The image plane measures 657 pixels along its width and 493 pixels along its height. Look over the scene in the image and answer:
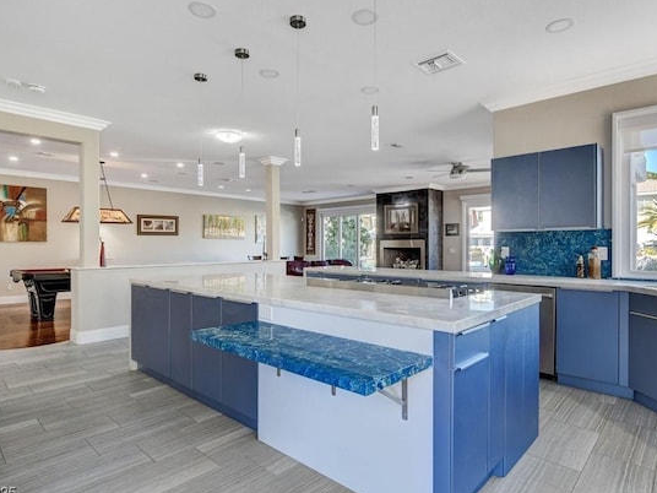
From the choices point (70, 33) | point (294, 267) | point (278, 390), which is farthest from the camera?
point (294, 267)

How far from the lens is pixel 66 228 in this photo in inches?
338

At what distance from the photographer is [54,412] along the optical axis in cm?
286

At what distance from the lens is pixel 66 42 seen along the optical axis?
2.95 metres

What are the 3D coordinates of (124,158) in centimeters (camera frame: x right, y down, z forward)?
(-344, -148, 685)

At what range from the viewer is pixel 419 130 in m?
5.10

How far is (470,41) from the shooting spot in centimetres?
285

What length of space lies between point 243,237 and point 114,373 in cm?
824

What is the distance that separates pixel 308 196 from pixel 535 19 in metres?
9.55

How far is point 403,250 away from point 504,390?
812 centimetres

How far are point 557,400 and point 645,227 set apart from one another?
1638mm

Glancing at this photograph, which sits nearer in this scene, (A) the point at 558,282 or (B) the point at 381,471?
(B) the point at 381,471

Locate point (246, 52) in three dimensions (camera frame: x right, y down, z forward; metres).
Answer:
(-0.61, -1.47, 3.04)

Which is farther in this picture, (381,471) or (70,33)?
(70,33)

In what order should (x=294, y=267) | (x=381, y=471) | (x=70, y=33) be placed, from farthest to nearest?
1. (x=294, y=267)
2. (x=70, y=33)
3. (x=381, y=471)

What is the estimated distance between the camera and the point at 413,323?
1648 millimetres

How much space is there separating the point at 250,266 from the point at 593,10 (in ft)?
17.3

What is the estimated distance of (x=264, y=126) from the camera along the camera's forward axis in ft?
16.3

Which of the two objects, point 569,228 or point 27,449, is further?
point 569,228

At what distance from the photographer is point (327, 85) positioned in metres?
3.67

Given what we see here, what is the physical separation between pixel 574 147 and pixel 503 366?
96.2 inches

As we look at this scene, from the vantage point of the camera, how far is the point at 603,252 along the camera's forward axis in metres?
3.42

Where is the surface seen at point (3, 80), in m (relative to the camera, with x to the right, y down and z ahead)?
(-2.92, -1.49, 3.67)
